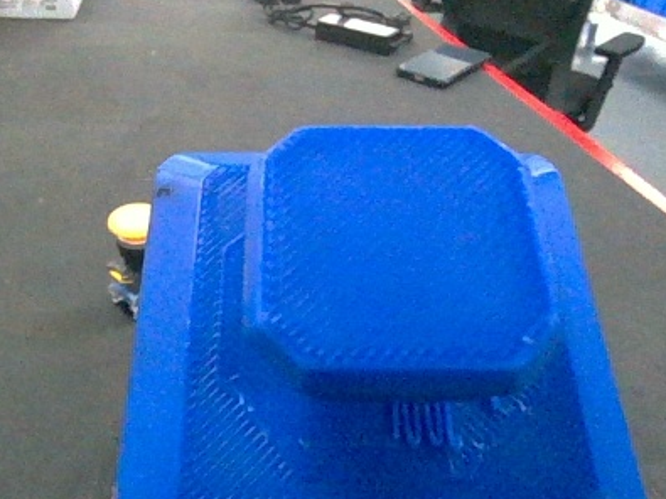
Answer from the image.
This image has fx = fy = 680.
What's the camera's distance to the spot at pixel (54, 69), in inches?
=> roughly 35 inches
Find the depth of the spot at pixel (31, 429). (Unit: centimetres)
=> roughly 40 centimetres
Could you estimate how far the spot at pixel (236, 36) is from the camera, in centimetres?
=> roughly 108 centimetres
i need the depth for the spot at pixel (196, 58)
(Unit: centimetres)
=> roughly 98 centimetres
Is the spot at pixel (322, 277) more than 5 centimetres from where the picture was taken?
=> yes
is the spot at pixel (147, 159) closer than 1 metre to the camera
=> yes
